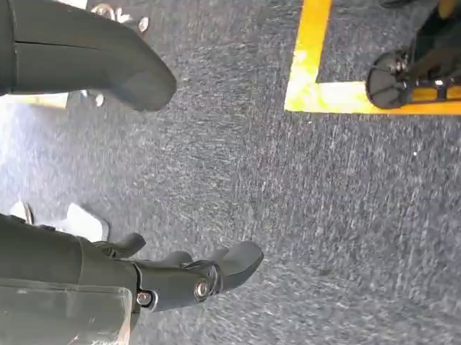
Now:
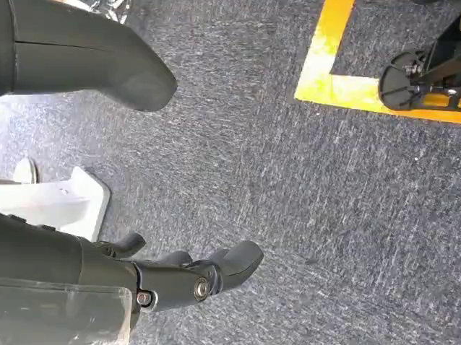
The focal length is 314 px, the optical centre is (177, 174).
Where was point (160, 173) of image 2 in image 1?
[158, 200]
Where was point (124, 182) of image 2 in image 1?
[122, 214]
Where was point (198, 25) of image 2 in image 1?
[181, 53]
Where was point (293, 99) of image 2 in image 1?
[284, 111]
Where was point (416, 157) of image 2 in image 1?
[414, 152]
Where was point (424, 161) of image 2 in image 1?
[423, 155]
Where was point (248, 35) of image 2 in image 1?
[231, 57]
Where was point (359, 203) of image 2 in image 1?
[365, 205]
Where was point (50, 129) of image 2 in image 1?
[42, 170]
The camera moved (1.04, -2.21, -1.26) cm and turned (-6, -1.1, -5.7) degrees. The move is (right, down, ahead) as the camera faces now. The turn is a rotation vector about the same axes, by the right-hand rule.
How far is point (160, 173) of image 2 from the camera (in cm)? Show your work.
Match in image 1: (158, 200)
Lens distortion: small
Without the rotation = (158, 200) rotated by (6, 1.1, 5.7) degrees = (163, 165)
Parallax in y = 165 - 173 = -8 px, too small to triangulate
Depth by eye ≈ 97.4 cm
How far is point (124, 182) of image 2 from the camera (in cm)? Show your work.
Match in image 1: (122, 214)
Lens distortion: small
Without the rotation = (122, 214) rotated by (6, 1.1, 5.7) degrees = (127, 176)
Parallax in y = 176 - 182 = -6 px, too small to triangulate
Depth by eye ≈ 111.4 cm
